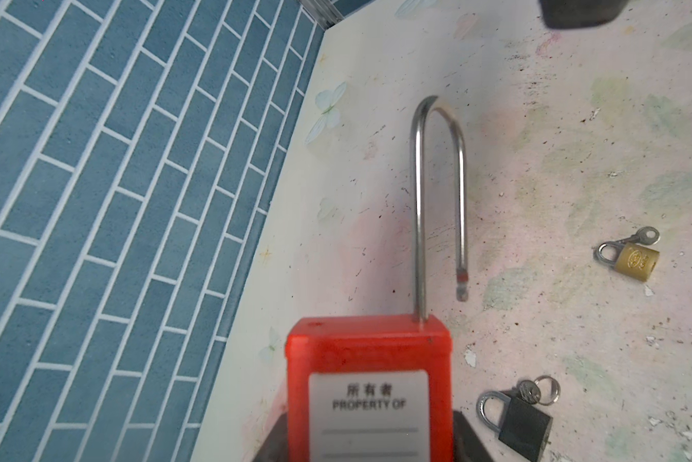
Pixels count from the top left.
If a robot asked for the rightmost of the dark padlock seen at [522, 428] and the red padlock seen at [368, 367] picked the dark padlock seen at [522, 428], did it make a mistake? Answer: no
A crop window starts centred on the image; to bring it closer to the dark padlock seen at [522, 428], should it slide right or left? Answer: right
To focus on the dark padlock seen at [522, 428] instead of the red padlock seen at [368, 367], should a photographer set the lens farther or nearer? Answer: farther
